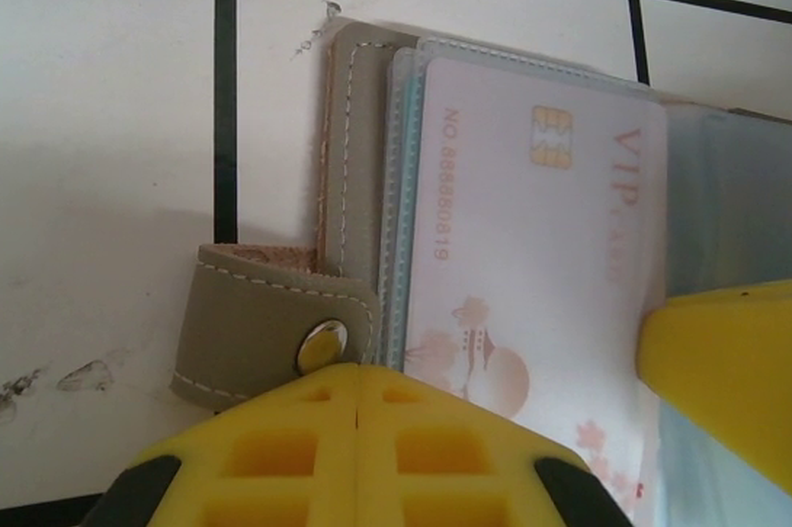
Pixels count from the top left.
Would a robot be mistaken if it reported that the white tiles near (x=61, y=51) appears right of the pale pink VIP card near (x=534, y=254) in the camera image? yes
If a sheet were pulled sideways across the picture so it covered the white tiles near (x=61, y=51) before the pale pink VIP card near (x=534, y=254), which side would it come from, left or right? left
